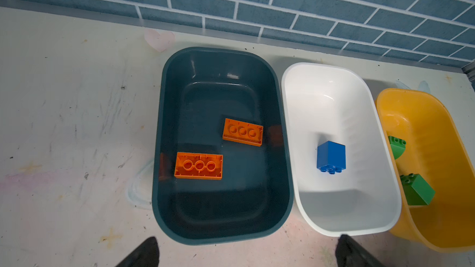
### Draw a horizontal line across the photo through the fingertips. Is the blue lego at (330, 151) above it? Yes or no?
yes

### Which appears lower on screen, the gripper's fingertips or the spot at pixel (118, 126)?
the gripper's fingertips

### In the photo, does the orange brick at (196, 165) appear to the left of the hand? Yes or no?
yes

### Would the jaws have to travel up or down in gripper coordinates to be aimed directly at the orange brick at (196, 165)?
down

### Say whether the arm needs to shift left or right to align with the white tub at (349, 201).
right

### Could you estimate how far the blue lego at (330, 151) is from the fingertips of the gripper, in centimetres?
approximately 24.2 cm

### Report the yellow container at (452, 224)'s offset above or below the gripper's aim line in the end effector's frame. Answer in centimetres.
down 16.1 cm

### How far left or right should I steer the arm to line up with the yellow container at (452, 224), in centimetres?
right 33.4 cm

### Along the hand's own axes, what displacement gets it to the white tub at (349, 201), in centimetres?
right 17.6 cm, down 14.2 cm and forward 16.4 cm

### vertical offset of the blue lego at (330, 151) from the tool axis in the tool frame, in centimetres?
down 6.5 cm

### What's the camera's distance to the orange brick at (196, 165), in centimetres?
approximately 26.0 cm

